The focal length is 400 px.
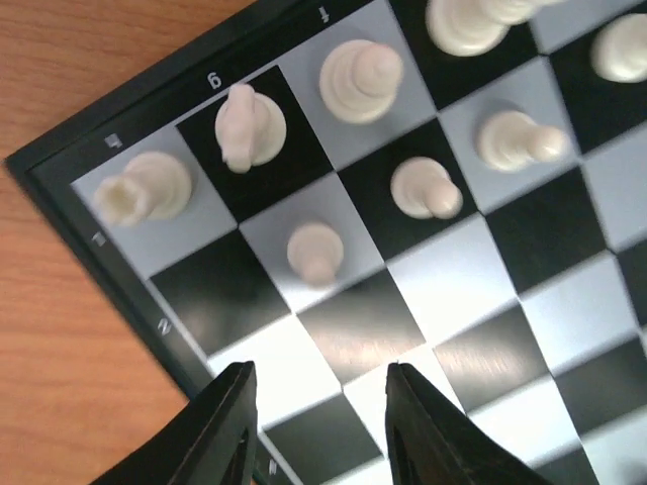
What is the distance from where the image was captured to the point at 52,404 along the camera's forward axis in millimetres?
143

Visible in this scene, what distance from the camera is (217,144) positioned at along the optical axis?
106mm

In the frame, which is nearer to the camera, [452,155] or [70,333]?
[452,155]

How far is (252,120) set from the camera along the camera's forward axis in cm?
7.9

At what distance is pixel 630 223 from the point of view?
0.387 feet

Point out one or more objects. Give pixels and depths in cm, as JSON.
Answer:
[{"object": "board", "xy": [475, 304], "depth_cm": 12.2}, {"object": "rook", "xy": [143, 188], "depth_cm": 8.2}, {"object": "bishop", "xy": [359, 80], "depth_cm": 7.5}, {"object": "knight", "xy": [248, 125], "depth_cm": 7.7}]

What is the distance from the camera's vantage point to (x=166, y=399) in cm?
14.5

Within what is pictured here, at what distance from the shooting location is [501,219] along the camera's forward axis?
0.115 m

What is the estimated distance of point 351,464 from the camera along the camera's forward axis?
0.137 metres

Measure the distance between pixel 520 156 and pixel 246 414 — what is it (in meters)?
0.089

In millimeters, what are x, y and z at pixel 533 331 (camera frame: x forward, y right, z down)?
(126, 69, 28)

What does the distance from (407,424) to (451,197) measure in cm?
4.9

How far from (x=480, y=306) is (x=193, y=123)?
0.100 meters

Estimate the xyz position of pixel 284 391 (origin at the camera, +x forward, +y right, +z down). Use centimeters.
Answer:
(12.8, -1.1, 4.8)

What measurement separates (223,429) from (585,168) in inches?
4.58

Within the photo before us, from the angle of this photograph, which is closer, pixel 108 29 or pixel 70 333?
pixel 108 29

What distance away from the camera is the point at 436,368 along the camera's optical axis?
5.04 inches
